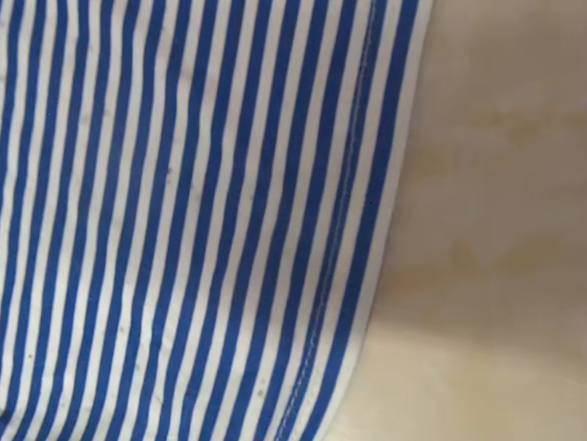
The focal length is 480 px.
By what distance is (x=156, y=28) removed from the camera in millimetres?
166

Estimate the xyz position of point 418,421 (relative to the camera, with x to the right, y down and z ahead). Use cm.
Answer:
(3.9, 6.4, 17.7)

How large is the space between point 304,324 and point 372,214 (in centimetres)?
4.2

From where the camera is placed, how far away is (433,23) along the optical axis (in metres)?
0.17

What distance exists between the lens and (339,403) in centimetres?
17.6

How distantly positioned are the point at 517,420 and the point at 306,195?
95 mm

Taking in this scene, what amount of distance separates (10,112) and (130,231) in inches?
2.54

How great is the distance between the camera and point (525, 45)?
0.568 feet

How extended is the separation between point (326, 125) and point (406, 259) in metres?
0.05

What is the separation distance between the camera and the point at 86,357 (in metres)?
0.17

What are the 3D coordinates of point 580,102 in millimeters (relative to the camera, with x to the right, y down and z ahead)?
(81, -33, 174)

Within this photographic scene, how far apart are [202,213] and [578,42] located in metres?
0.12

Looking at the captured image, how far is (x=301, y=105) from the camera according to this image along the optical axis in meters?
0.17

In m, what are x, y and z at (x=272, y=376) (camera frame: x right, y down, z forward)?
(-0.009, 0.052, 0.174)

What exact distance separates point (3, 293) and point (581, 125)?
204 mm

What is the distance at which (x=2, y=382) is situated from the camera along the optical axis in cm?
17.0

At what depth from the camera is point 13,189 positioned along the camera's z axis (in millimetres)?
166

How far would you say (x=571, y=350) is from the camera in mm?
178
